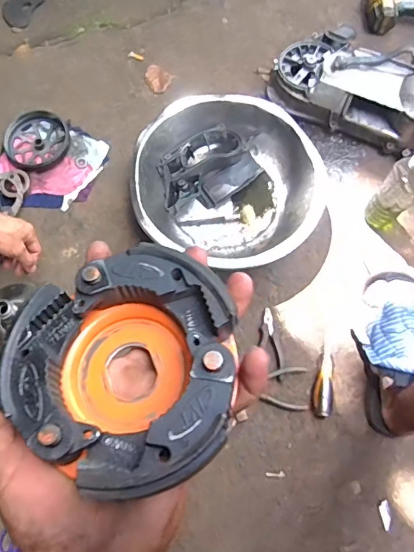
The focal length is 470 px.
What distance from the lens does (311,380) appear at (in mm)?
860

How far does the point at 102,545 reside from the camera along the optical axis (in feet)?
0.731

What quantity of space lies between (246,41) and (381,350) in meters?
0.793

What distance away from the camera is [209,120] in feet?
3.152

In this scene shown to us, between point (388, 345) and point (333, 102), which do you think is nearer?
point (388, 345)

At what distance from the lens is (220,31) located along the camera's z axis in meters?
1.124

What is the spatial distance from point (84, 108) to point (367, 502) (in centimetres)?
94.7

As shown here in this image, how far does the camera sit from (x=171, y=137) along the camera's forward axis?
96.3 cm

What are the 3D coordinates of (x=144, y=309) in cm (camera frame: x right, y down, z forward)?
(-3.5, 1.8, 26.2)

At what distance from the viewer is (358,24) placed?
3.761ft

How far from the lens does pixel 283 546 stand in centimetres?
78.6

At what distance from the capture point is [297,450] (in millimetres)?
831

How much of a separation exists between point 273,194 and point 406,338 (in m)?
0.373

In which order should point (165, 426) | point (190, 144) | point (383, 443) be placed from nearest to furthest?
1. point (165, 426)
2. point (383, 443)
3. point (190, 144)

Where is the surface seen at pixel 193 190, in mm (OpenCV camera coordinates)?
(-30, -176, 926)

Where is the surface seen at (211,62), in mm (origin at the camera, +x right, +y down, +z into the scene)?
(10, -522, 1095)

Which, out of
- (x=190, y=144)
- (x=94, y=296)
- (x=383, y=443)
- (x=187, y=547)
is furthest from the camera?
(x=190, y=144)

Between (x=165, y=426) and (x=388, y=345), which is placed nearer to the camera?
(x=165, y=426)

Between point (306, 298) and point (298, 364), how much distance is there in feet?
0.414

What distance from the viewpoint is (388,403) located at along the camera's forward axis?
80.3 centimetres

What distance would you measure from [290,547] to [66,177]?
2.562ft

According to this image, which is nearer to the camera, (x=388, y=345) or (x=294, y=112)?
(x=388, y=345)

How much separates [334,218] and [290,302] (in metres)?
0.205
